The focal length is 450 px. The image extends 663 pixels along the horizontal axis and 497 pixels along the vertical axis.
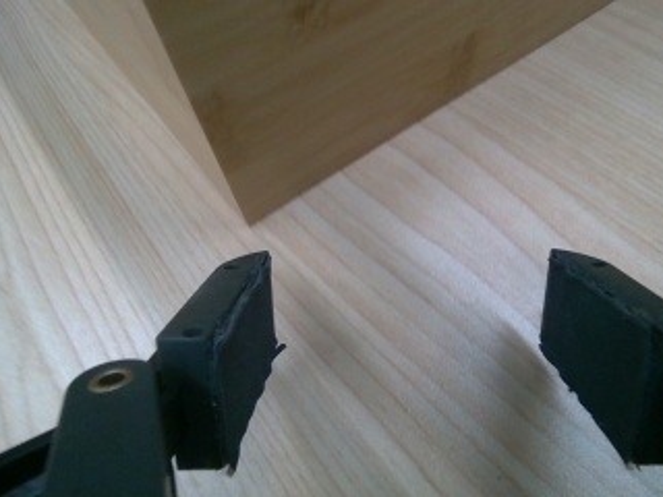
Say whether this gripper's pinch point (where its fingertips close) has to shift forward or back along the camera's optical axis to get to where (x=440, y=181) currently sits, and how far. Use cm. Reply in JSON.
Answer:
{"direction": "forward", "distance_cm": 2.4}

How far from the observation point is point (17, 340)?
0.123 metres

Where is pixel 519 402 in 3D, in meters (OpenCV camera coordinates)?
(0.043, 0.036, 0.100)

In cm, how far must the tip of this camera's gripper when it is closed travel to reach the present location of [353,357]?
2.4

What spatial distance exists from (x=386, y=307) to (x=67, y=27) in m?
0.182

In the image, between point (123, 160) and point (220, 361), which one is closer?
point (220, 361)

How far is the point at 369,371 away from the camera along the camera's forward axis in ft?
0.354

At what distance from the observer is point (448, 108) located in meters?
0.150

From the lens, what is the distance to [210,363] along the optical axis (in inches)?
2.50

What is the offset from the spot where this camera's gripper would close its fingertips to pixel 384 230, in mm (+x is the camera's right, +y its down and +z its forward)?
(-3, -12, 17)

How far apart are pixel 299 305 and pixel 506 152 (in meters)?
0.080

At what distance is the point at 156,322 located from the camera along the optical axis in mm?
121

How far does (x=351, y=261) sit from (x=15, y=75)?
15.5 centimetres

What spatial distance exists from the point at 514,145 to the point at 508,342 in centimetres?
6.6

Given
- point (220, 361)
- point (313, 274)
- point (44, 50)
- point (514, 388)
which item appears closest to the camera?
point (220, 361)

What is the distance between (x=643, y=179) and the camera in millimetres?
127

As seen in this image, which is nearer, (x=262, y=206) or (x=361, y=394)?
(x=361, y=394)

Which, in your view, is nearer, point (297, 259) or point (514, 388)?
point (514, 388)

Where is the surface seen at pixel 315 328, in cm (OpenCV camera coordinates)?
(-0.4, 2.0, 11.5)

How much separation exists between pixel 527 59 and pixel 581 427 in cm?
12.8

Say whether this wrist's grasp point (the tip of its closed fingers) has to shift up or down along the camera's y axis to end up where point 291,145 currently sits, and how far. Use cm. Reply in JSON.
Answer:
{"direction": "up", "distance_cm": 3.4}

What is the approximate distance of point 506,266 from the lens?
0.387ft

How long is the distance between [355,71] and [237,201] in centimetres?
4.6

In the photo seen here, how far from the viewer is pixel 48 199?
147 mm

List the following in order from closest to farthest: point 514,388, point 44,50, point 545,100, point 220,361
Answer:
point 220,361
point 514,388
point 545,100
point 44,50

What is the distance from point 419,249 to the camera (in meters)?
0.124

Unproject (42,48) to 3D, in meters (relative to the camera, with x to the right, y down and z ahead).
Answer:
(-0.115, -0.080, 0.189)
